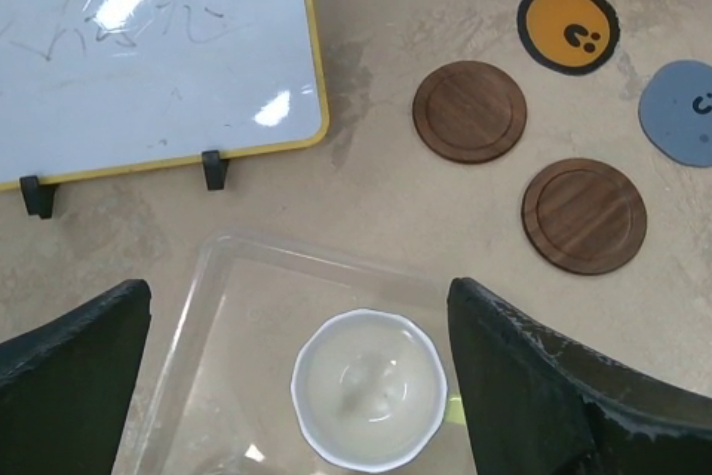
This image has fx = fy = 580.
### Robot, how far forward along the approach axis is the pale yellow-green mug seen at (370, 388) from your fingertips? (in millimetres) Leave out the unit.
60

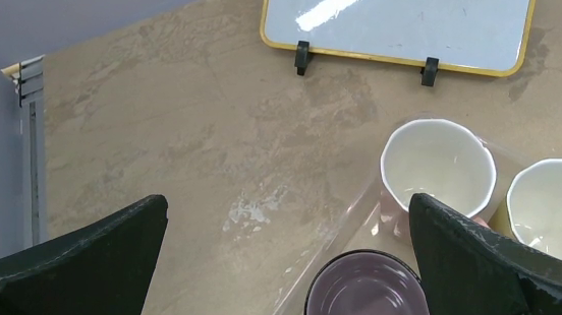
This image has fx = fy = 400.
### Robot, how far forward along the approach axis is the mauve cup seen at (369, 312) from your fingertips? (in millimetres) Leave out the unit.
20

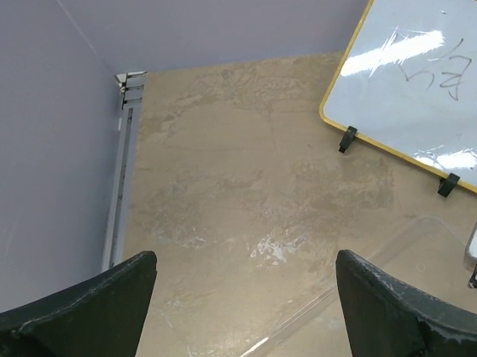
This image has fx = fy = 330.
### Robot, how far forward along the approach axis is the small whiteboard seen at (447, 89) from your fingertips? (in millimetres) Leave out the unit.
312

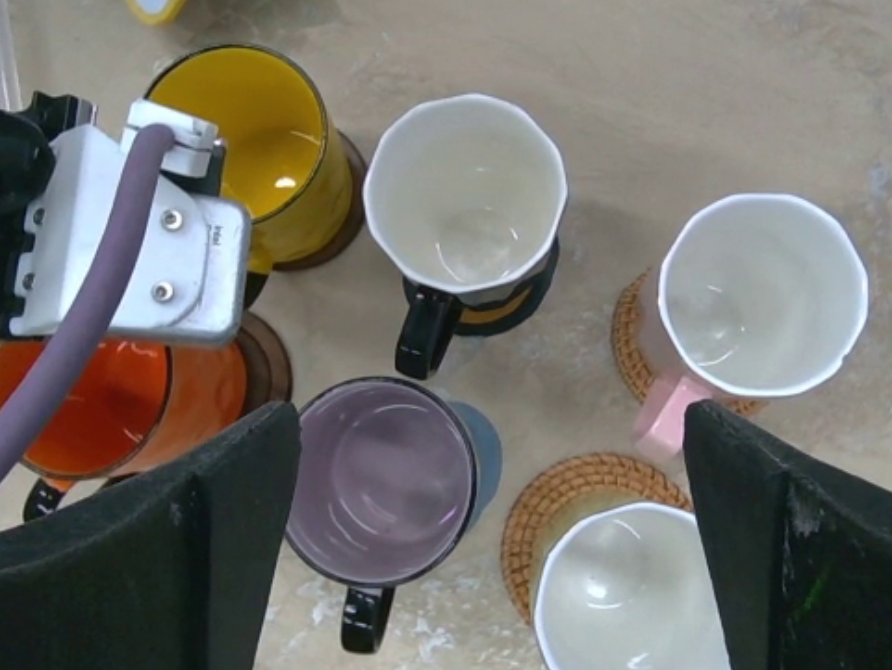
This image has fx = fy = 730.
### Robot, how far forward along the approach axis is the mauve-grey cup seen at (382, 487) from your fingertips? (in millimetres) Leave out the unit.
100

